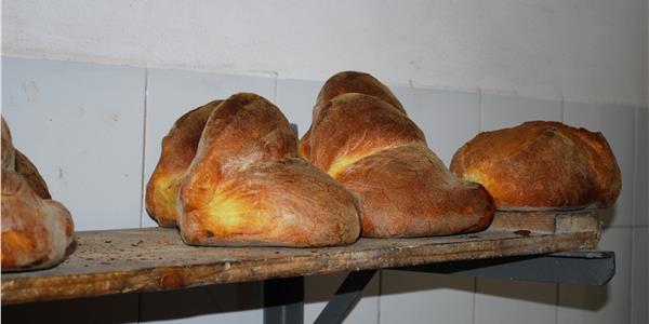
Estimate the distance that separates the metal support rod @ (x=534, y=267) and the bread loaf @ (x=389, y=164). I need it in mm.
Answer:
I'd say 310 mm.
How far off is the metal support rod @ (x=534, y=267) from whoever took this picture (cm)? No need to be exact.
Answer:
Around 186 cm.
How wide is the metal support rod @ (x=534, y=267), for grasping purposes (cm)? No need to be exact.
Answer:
Around 4 cm across.
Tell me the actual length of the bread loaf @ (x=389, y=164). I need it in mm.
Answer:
It measures roughly 298 mm.
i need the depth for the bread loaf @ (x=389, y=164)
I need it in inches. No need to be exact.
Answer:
I'd say 68 in.
